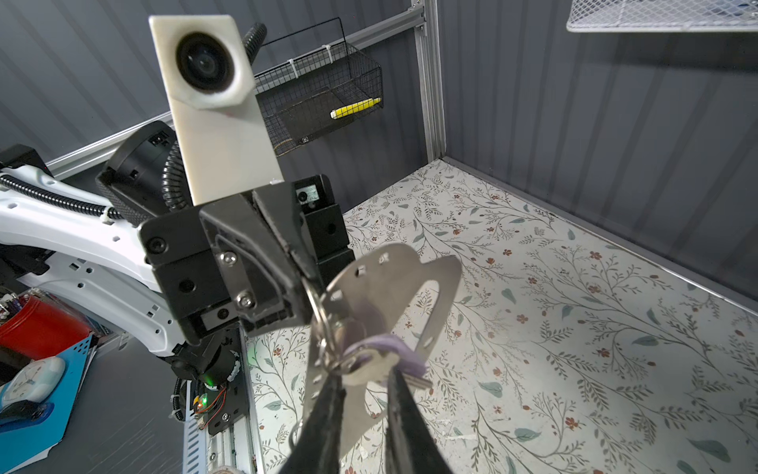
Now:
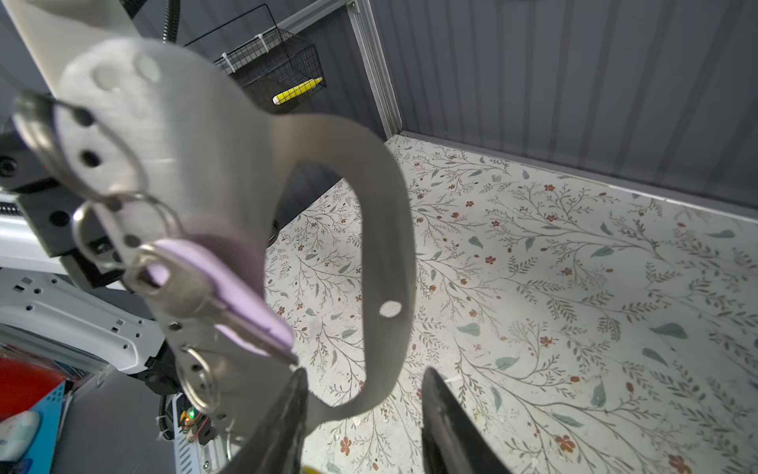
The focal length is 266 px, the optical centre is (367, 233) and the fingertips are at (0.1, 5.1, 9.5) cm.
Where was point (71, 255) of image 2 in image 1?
[189, 317]
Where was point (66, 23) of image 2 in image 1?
[210, 115]
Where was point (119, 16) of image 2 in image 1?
[254, 107]
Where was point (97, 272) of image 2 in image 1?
[203, 328]
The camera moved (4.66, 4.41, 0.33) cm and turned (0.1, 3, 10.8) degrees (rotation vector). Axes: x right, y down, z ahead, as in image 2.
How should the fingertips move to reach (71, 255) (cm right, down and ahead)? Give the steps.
Same point in image 1: (189, 317)
Lens distortion: small
Corrected for the turn = (189, 317) rotated by (-0.1, -3, -10.8) degrees = (188, 355)
Parallax in x = 188 − 71 = 117 px
Pixels from centre = 188 − 367 = -179 px
Depth = (focal length × move right − pixels from centre × move ahead) ÷ parallax = (266 × 4.66 − (-179) × 0.33) ÷ 117 = (1239.56 − (-59.07)) ÷ 117 = 1298.63 ÷ 117 = 11.1 cm
Right of the camera = (x − centre x) × depth ÷ focal length = (71 − 367) × 11.1 ÷ 266 = -12.4 cm
Down from the camera = (y − centre y) × depth ÷ focal length = (255 − 233) × 11.1 ÷ 266 = 0.9 cm
Offset = (right, down, depth) − fingertips = (-12.4, 0.9, 11.1) − (0.1, 5.1, 9.5) = (-12.5, -4.2, 1.6) cm
Between the fingers? no
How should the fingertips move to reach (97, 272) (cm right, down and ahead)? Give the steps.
Same point in image 1: (203, 328)
Lens distortion: small
Corrected for the turn = (203, 328) rotated by (-0.1, -3, -10.8) degrees = (205, 363)
Parallax in x = 205 − 97 = 108 px
Pixels from centre = 205 − 367 = -162 px
Depth = (focal length × move right − pixels from centre × move ahead) ÷ parallax = (266 × 4.66 − (-162) × 0.33) ÷ 108 = (1239.56 − (-53.46)) ÷ 108 = 1293.02 ÷ 108 = 12.0 cm
Right of the camera = (x − centre x) × depth ÷ focal length = (97 − 367) × 12.0 ÷ 266 = -12.2 cm
Down from the camera = (y − centre y) × depth ÷ focal length = (272 − 233) × 12.0 ÷ 266 = 1.8 cm
Offset = (right, down, depth) − fingertips = (-12.2, 1.8, 12.0) − (0.1, 5.1, 9.5) = (-12.3, -3.3, 2.5) cm
Between the fingers? no
